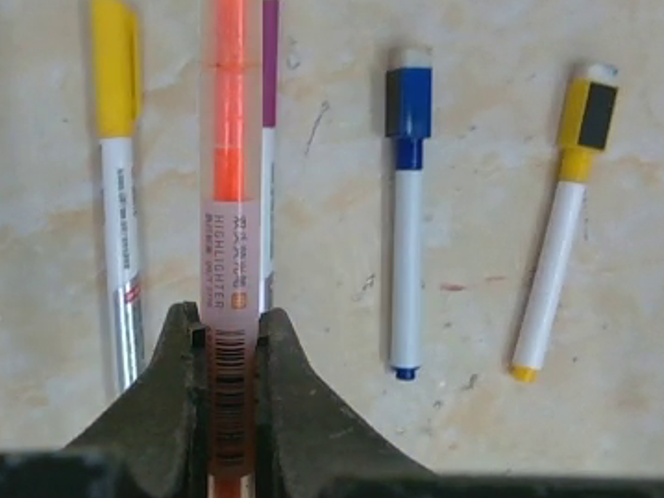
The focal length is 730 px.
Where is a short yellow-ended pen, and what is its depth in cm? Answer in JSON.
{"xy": [589, 104], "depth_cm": 24.4}
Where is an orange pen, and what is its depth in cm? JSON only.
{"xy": [232, 21], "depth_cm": 11.8}
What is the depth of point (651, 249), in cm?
26.6
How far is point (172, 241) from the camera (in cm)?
23.5
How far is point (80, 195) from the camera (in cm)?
22.9
